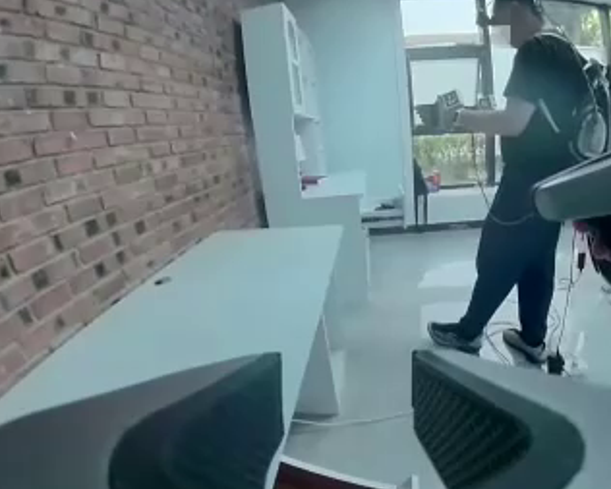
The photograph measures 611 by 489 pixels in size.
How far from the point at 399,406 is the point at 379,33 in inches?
111.72

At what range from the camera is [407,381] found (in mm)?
1237

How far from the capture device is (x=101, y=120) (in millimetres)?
716

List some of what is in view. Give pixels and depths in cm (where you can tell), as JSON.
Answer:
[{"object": "white desk", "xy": [184, 323], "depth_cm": 67.5}, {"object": "person", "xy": [524, 196]}]

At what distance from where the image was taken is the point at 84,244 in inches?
27.13

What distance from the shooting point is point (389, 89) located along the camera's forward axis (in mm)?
2371

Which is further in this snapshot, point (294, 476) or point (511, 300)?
point (511, 300)

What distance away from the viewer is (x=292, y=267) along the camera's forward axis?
894mm

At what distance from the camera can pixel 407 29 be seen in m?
2.362

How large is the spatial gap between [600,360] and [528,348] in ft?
1.228

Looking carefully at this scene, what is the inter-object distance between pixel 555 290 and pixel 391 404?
4.444 feet

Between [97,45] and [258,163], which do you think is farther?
[258,163]

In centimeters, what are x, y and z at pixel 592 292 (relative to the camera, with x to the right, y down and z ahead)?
(182.5, 37.1, 137.9)

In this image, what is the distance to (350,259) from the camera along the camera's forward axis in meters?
1.771

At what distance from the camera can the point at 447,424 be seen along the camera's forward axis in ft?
0.245

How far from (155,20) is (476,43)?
2973 millimetres

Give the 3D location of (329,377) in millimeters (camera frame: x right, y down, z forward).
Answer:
(83, 506, 1071)

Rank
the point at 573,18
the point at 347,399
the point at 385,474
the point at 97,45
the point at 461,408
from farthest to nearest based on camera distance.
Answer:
the point at 573,18, the point at 347,399, the point at 385,474, the point at 97,45, the point at 461,408
